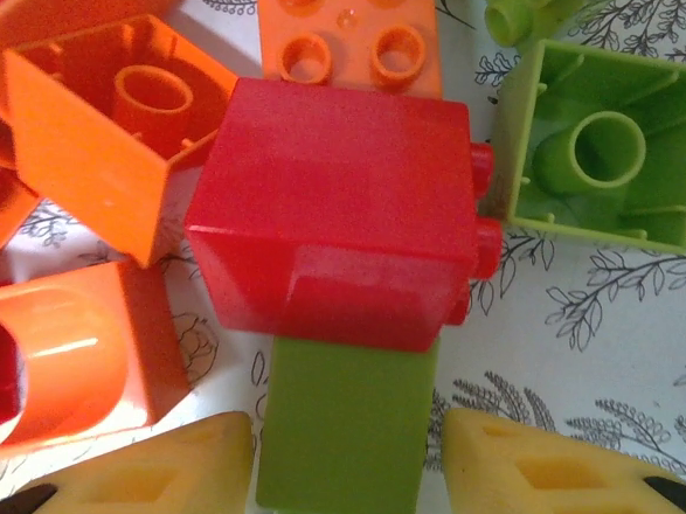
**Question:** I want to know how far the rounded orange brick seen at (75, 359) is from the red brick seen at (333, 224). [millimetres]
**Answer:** 66 mm

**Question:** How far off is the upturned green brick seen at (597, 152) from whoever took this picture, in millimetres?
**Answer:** 86 mm

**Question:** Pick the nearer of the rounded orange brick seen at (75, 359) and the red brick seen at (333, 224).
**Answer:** The red brick

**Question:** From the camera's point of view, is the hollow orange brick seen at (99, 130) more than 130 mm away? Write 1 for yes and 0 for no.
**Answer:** 0

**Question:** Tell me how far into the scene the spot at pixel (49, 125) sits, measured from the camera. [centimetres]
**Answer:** 7.2 cm

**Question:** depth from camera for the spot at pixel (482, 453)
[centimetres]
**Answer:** 7.1 cm

